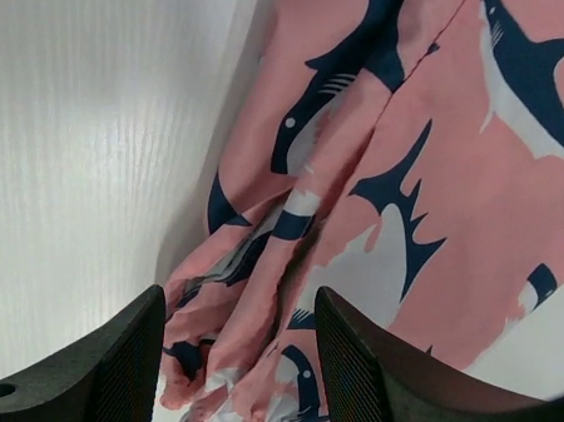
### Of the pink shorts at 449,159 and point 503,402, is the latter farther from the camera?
no

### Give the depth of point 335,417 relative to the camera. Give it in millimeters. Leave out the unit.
117

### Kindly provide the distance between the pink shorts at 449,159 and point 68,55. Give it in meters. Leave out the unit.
0.182

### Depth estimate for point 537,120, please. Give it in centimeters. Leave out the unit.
26.1

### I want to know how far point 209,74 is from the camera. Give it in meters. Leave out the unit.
0.209

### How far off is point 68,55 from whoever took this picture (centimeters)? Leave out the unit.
18.7

